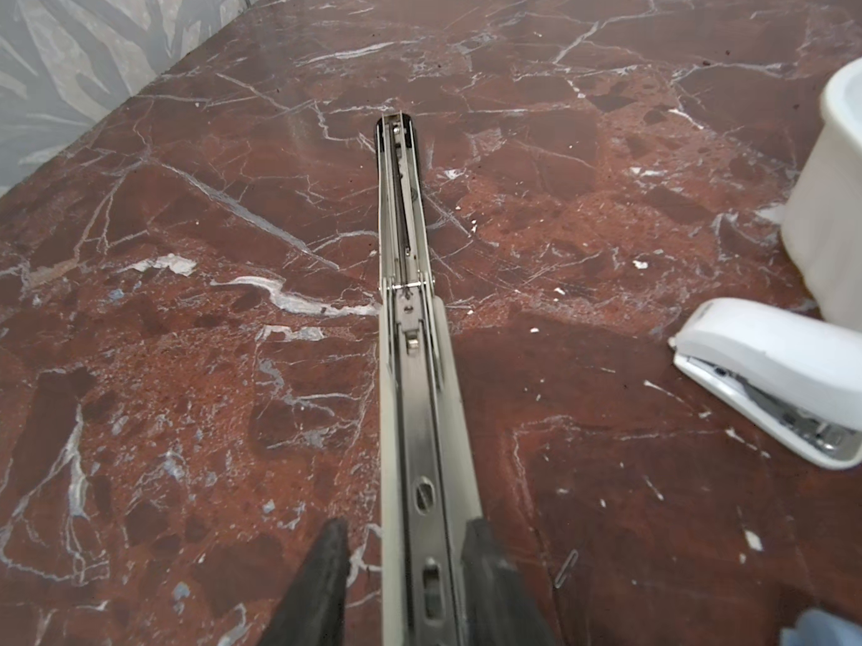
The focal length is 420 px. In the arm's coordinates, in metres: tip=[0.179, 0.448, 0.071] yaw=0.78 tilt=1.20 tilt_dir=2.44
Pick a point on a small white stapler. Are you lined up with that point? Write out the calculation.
Small white stapler: at (788, 366)
Going straight down, the gripper lands at: (425, 575)
Offset right in the picture ≈ 0.120 m
Offset up in the picture ≈ 0.047 m
Picture right, in the arm's axes = (cos(yaw), sin(yaw)) = (cos(0.78), sin(0.78)) = (0.711, 0.703)
Picture up, in the arm's axes = (-sin(yaw), cos(yaw)) = (-0.703, 0.711)
Move = offset right * picture right + offset up * picture up = 0.120 * (0.711, 0.703) + 0.047 * (-0.703, 0.711) = (0.052, 0.118) m
Target = tip + move = (0.179, 0.448) + (0.052, 0.118) = (0.231, 0.566) m
Length of the move = sqrt(0.052^2 + 0.118^2) = 0.129 m
Lined up (within 0.02 m)? 0.129 >= 0.02, so no
